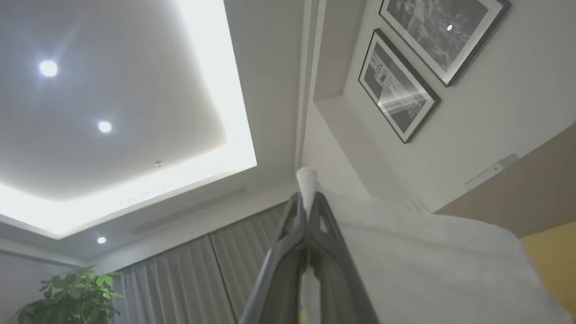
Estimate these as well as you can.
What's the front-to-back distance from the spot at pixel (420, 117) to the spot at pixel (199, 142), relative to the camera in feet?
About 4.1 feet
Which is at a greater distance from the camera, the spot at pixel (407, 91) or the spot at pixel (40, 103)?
The spot at pixel (40, 103)
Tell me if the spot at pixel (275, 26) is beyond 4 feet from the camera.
Yes
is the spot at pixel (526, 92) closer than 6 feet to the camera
Yes
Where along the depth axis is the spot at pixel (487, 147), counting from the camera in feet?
About 3.7 feet
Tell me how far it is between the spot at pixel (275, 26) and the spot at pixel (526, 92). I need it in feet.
About 5.2 feet
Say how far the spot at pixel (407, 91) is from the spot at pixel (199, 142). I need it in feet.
About 6.6 feet
